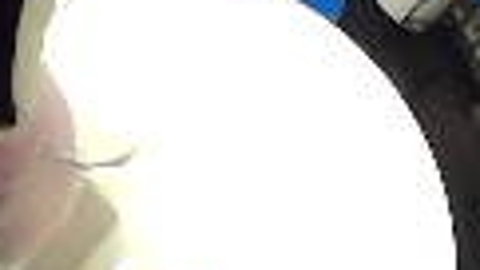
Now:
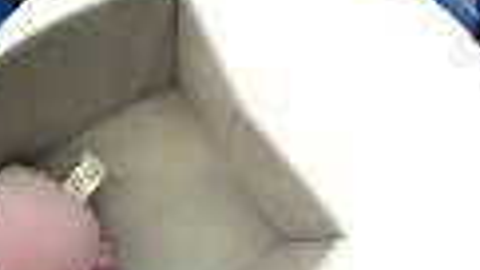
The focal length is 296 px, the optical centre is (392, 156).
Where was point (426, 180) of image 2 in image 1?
[243, 139]
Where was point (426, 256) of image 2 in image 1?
[252, 204]
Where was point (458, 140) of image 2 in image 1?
[278, 97]
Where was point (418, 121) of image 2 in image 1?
[230, 90]
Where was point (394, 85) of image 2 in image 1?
[204, 66]
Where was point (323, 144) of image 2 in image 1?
[139, 132]
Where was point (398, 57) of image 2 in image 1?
[208, 42]
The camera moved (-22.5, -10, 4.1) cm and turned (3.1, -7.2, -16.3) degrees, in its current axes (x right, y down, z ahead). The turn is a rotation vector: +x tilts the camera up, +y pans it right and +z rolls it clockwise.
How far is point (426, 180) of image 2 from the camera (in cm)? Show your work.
Match in image 1: (243, 139)
Lens distortion: too large to triangulate
Depth: about 44.6 cm
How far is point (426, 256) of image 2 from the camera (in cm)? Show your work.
Match in image 1: (252, 204)
Lens distortion: too large to triangulate
Depth: about 40.7 cm
